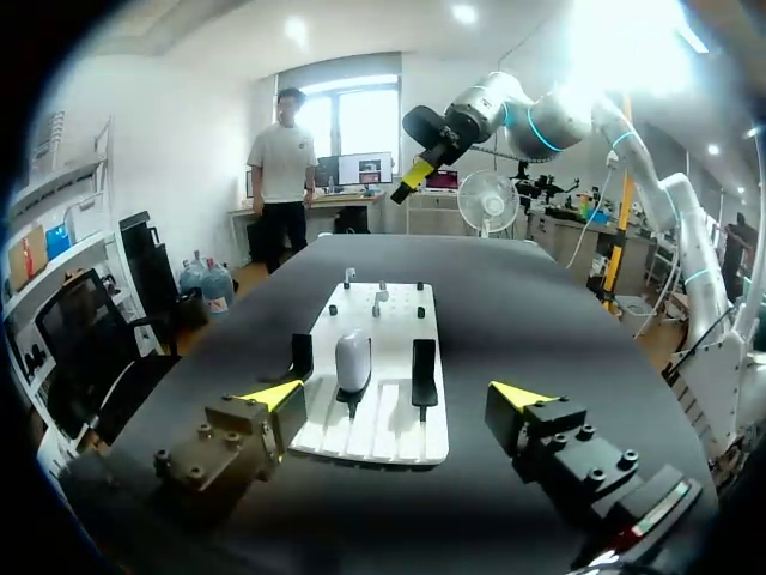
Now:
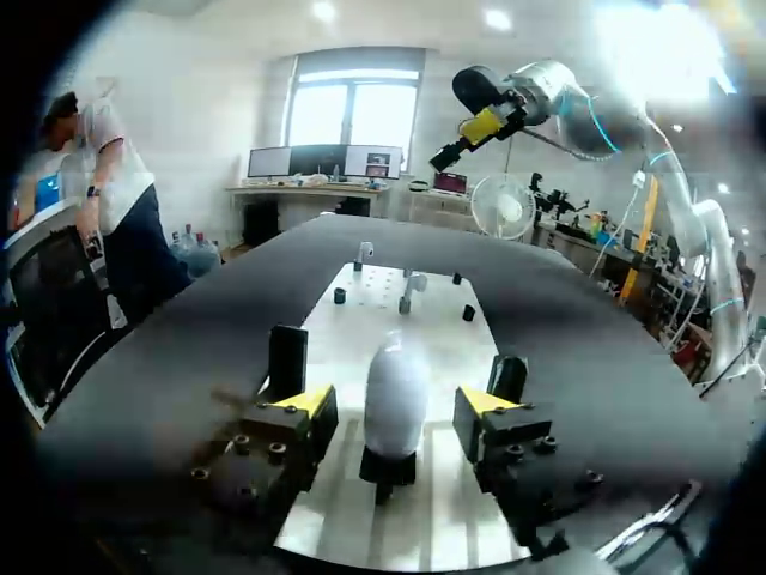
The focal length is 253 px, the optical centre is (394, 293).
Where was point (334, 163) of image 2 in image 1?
[328, 175]
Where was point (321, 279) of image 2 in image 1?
[321, 297]
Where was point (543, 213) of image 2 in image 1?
[533, 200]
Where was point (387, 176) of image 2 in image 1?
[380, 181]
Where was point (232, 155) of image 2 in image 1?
[229, 178]
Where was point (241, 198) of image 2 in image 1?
[242, 219]
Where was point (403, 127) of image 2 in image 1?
[390, 131]
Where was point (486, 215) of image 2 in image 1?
[472, 211]
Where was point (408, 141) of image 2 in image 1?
[397, 145]
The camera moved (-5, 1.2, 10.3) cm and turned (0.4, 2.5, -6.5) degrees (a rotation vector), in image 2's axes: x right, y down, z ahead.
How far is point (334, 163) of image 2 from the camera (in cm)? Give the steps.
Match in image 1: (328, 175)
Lens distortion: too large to triangulate
Estimated depth ≈ 224.1 cm
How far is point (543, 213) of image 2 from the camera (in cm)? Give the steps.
Match in image 1: (533, 200)
Lens distortion: too large to triangulate
Estimated depth ≈ 153.0 cm
